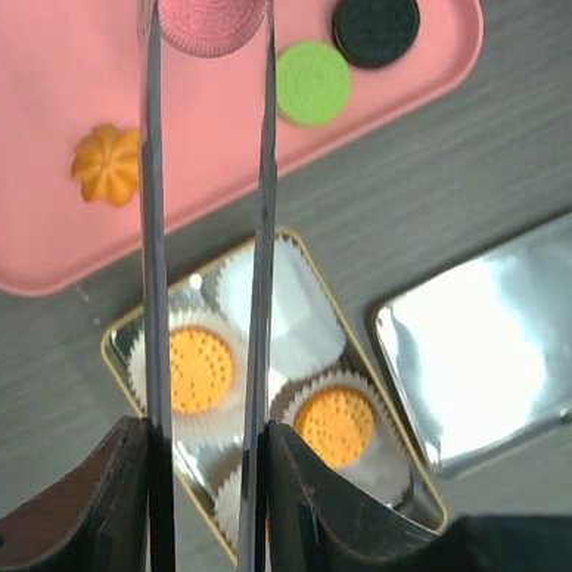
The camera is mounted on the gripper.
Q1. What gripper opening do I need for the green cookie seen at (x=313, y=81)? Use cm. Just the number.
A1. 4.0

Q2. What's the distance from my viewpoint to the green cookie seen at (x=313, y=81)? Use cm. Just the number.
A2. 31.1

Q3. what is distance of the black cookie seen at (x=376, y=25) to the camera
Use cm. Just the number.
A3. 30.5

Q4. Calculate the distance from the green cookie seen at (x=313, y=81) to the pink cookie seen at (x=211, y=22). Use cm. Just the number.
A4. 16.4

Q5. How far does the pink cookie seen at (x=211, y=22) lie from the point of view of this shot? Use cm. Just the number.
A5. 16.5

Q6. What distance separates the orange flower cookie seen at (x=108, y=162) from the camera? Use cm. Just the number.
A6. 30.5

